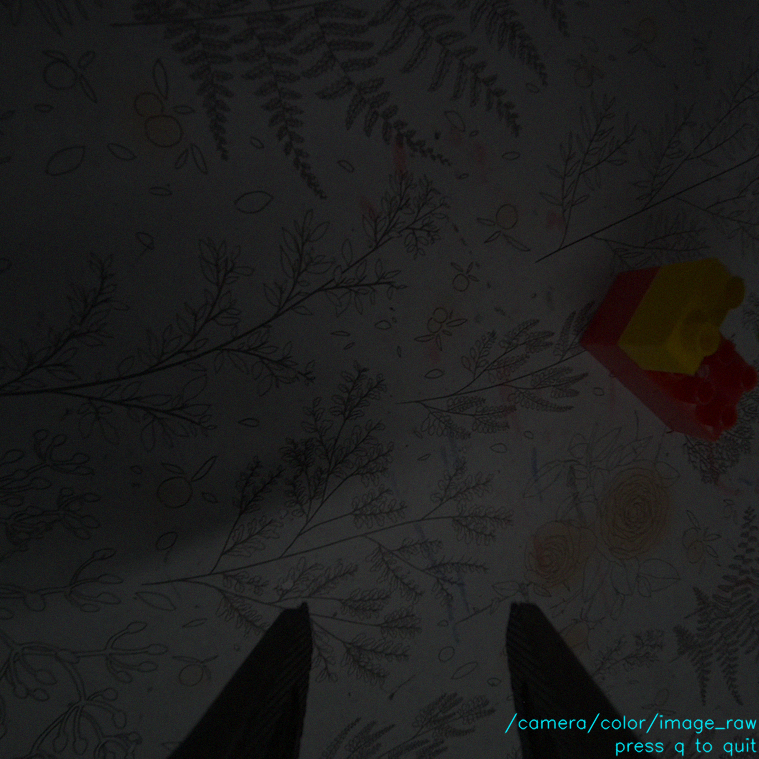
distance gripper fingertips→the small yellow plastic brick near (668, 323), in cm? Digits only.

11.3

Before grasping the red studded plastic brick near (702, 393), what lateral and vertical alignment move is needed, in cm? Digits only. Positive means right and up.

[10.3, 1.8]

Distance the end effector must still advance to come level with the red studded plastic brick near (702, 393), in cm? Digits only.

6.7

